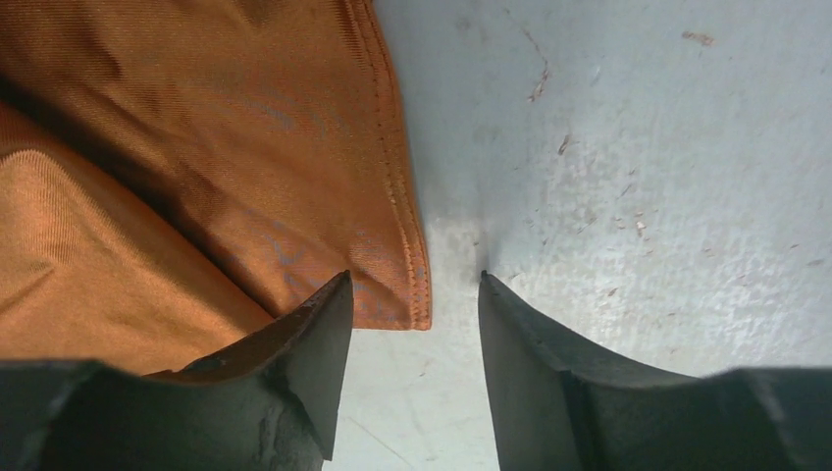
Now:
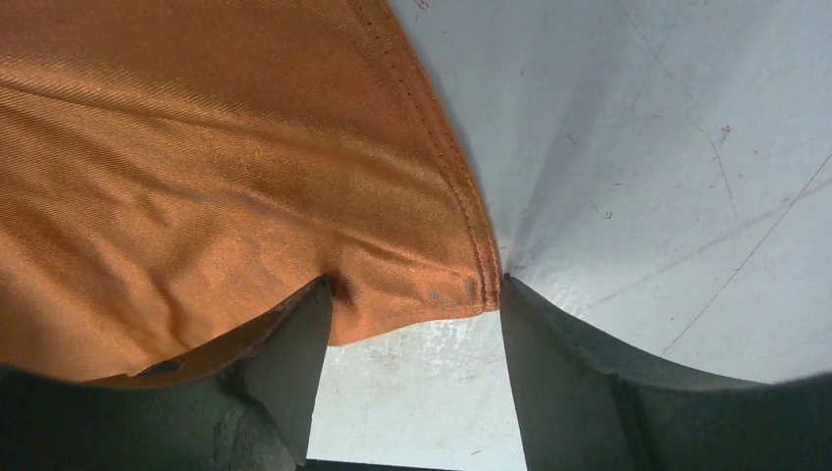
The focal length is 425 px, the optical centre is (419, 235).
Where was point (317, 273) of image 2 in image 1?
moved
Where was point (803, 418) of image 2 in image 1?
on the gripper
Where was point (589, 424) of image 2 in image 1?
on the gripper
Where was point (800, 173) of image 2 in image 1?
out of view
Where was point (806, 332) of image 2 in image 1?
out of view
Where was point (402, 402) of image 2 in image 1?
hidden
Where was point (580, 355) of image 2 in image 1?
on the gripper
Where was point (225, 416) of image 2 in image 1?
on the gripper
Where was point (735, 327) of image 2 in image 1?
out of view
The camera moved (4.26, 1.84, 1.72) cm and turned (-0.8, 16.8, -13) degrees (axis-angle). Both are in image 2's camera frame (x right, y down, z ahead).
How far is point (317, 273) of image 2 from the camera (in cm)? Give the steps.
Same point in image 1: it moved, so can't triangulate
Depth by eye ≈ 14.7 cm
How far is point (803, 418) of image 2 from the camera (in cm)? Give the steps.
Same point in image 1: it moves with the camera, so can't triangulate
Depth by eye ≈ 3.7 cm
